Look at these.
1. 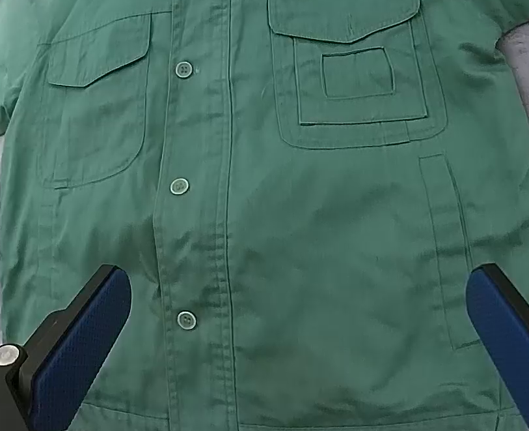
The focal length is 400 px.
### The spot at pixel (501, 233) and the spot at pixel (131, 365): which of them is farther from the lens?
the spot at pixel (131, 365)

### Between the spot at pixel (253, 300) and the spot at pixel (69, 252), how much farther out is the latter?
56 millimetres

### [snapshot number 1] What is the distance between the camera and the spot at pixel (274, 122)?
308 millimetres

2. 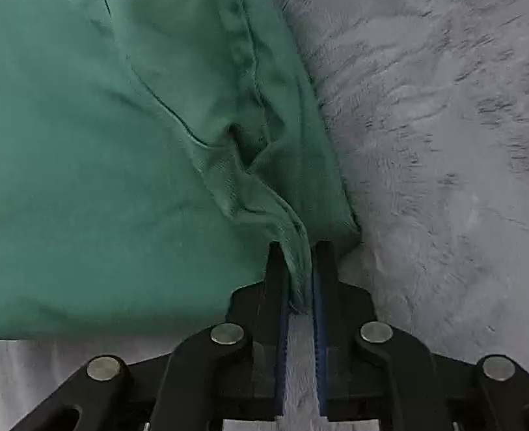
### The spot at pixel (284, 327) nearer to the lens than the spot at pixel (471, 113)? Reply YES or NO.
YES

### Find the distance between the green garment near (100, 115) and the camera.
164 millimetres

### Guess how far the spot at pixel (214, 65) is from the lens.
132 millimetres

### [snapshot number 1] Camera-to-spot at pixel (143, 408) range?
307 millimetres

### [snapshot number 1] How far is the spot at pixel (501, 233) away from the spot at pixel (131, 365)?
316 millimetres

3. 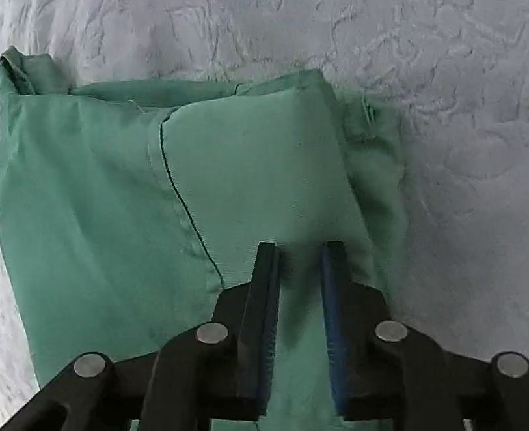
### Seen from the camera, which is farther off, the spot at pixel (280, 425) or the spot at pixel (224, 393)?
the spot at pixel (280, 425)

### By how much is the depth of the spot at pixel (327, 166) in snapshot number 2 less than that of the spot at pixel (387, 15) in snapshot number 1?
161 millimetres

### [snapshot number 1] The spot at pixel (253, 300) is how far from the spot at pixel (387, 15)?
248 millimetres

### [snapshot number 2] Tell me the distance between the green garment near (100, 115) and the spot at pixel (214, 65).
65 millimetres

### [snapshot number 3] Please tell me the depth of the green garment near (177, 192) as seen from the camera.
146 millimetres

